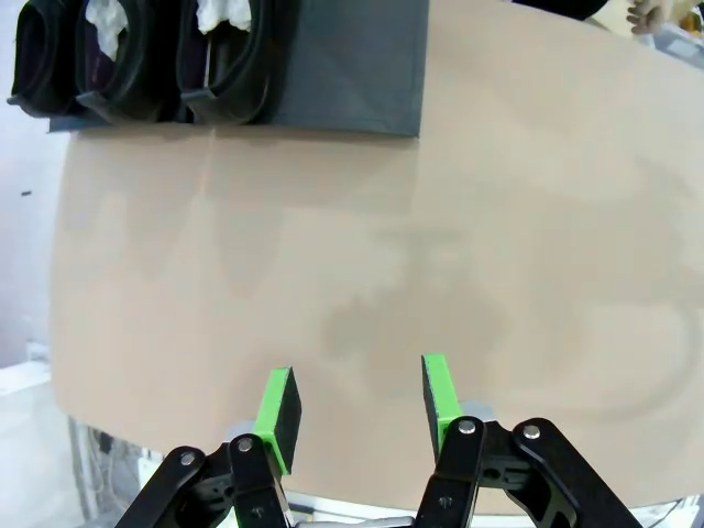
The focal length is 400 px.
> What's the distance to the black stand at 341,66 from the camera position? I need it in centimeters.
32.1 cm
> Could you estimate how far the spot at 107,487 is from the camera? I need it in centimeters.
144.7 cm
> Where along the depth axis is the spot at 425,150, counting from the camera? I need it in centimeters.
38.7 cm
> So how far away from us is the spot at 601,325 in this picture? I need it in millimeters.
371 mm
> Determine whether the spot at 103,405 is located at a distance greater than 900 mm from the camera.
no
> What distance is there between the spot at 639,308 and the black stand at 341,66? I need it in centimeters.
40.0 cm
